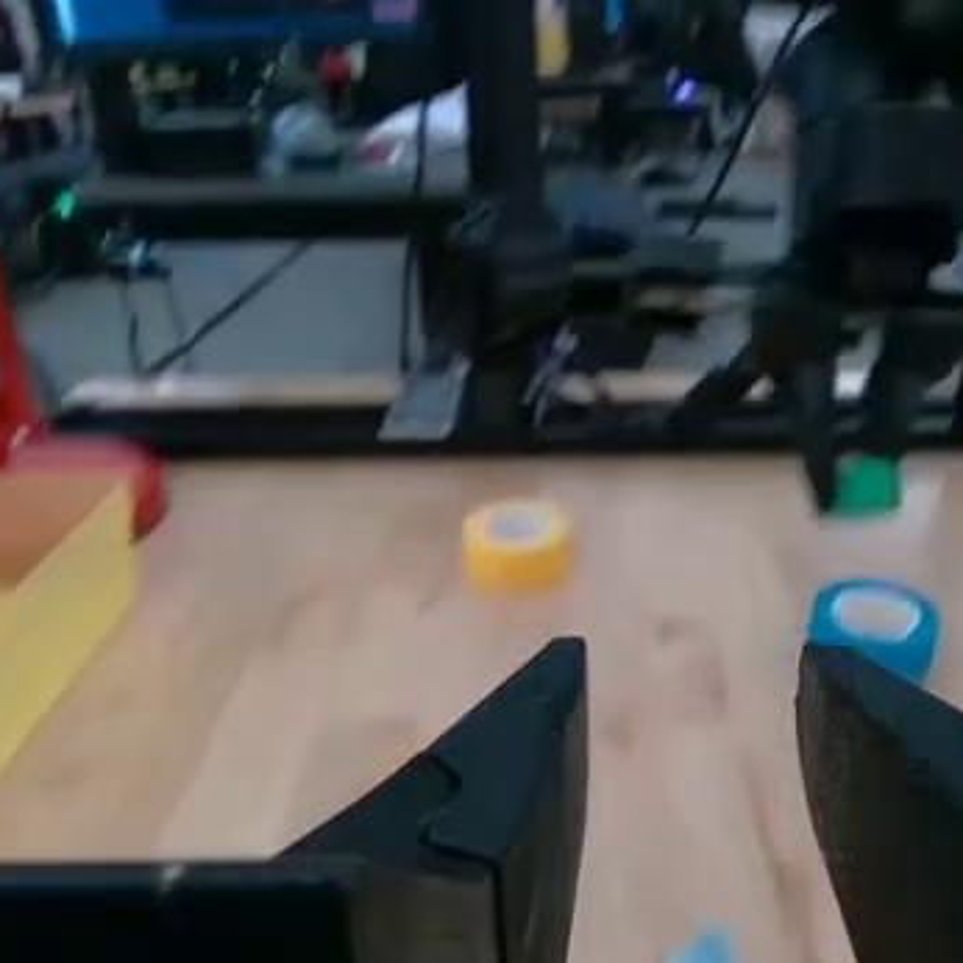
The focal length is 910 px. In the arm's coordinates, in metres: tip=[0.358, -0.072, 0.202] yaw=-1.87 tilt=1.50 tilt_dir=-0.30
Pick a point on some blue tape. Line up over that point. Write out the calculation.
Blue tape: pixel (878, 616)
Going straight down, the gripper lands: below the image
Error right in the image ≈ 0.125 m
Error up in the image ≈ 0.293 m
Image right, in the arm's axes = (cos(yaw), sin(yaw)) = (cos(-1.87), sin(-1.87)) = (-0.295, -0.956)
Image up, in the arm's axes = (-sin(yaw), cos(yaw)) = (0.956, -0.295)
Move = error right × image right + error up × image up = 0.125 × (-0.295, -0.956) + 0.293 × (0.956, -0.295) = (0.243, -0.206) m
New position = tip + move = (0.358, -0.072) + (0.243, -0.206) = (0.601, -0.278) m
Distance to move = √(0.243² + (-0.206)²) = 0.319 m
Lined up already (within 0.02 m)? 0.319 ≥ 0.02, so no
